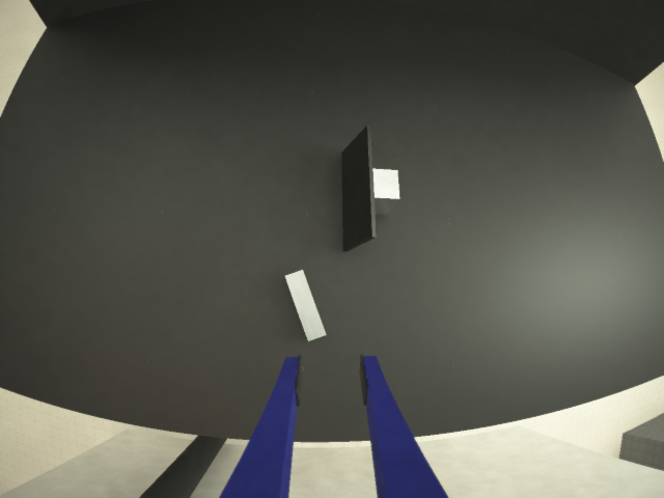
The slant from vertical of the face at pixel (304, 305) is 90 deg.
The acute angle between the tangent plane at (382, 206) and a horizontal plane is 90 deg.
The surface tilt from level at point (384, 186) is 0 deg.
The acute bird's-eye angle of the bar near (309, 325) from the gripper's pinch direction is 71 deg.
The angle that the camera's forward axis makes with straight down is 14 deg.
